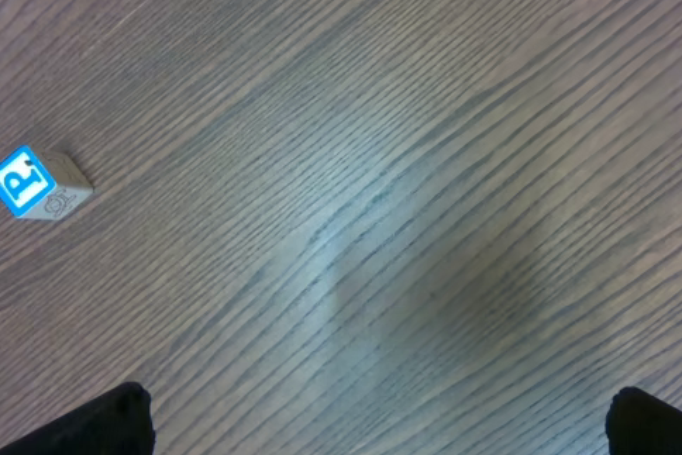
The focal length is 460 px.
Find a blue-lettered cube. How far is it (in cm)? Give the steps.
Pixel: (38, 182)
Edge pixels: (10, 208), (69, 159)
Size in pixels = √((69 − 10)² + (208 − 159)²) = 77 px
Real size ≈ 4.1 cm
Depth = focal length × real size ÷ size in pixels = 460 × 4.1 ÷ 77 = 24.5 cm
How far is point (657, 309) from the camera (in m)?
0.260
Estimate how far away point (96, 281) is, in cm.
27.9
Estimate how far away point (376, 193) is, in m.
0.268
